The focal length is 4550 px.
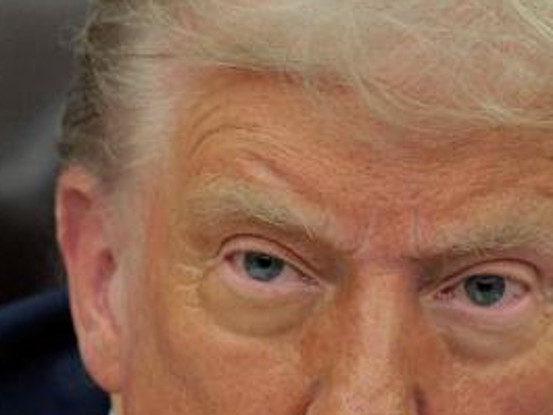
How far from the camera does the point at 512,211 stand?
2.62 m

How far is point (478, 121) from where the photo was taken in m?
2.56

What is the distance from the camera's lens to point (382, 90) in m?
2.54

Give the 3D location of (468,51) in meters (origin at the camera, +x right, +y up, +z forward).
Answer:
(0.11, 0.09, 2.55)

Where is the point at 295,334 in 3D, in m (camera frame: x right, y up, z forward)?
(0.01, -0.07, 2.63)

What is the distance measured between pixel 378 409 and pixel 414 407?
2.1 inches

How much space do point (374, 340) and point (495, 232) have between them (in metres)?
0.10

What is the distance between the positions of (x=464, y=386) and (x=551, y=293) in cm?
9

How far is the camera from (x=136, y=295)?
9.13ft

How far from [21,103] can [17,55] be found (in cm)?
4

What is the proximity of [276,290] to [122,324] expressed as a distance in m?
0.24

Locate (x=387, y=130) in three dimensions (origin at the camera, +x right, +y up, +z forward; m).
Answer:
(0.06, 0.04, 2.56)

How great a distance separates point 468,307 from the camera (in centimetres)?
267

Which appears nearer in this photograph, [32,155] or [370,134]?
[370,134]

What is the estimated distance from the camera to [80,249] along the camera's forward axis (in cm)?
290

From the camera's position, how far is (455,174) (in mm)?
2588

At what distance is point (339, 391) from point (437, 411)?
0.09 meters

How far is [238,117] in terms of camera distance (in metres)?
2.61

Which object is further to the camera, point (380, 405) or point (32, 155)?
point (32, 155)

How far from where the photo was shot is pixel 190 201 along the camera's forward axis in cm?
267
